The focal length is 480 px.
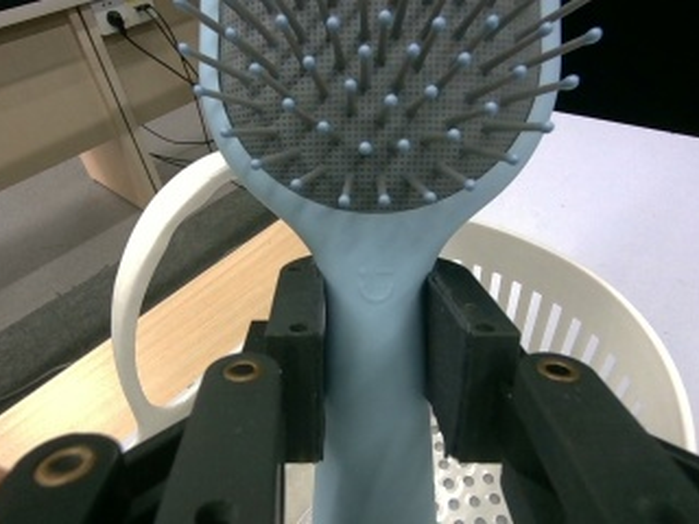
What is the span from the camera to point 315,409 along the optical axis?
0.258 feet

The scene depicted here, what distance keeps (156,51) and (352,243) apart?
154.8 cm

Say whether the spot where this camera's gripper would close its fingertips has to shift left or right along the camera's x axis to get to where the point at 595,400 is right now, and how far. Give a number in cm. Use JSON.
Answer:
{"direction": "right", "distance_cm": 2.8}

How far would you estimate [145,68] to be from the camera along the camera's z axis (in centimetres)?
138.1

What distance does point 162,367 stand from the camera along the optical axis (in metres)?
0.300

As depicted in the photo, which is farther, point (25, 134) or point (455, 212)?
point (25, 134)

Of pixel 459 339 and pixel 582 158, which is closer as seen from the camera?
pixel 459 339

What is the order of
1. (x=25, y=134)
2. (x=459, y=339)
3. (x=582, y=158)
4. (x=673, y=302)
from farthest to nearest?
(x=25, y=134) → (x=582, y=158) → (x=673, y=302) → (x=459, y=339)

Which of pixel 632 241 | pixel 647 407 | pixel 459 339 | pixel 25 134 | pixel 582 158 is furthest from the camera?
pixel 25 134

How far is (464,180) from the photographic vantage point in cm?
8.3

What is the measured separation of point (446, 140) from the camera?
84 mm

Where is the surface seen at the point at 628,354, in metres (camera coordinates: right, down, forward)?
(0.082, 0.027, 0.141)

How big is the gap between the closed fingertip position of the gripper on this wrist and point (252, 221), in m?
1.519

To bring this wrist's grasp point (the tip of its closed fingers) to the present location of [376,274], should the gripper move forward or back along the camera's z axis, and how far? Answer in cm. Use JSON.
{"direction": "back", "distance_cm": 2.3}

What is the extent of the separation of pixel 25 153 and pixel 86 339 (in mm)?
524

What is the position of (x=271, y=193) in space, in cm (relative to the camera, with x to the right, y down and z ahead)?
(-1.5, -1.3, 8.8)

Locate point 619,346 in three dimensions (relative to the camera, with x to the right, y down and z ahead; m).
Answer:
(0.082, 0.026, 0.146)

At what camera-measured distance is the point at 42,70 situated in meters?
1.180

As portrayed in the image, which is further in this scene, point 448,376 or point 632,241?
point 632,241

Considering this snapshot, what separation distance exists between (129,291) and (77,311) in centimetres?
144.4

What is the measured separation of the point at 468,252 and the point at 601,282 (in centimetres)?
4.8

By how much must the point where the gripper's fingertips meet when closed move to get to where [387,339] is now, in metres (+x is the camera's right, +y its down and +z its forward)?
(0.002, 0.008, -0.021)

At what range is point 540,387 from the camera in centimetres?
6.8

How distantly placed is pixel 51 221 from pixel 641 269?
1.913 m

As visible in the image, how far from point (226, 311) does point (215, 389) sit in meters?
0.271

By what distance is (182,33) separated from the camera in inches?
55.91

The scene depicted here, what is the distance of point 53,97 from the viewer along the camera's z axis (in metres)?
1.223
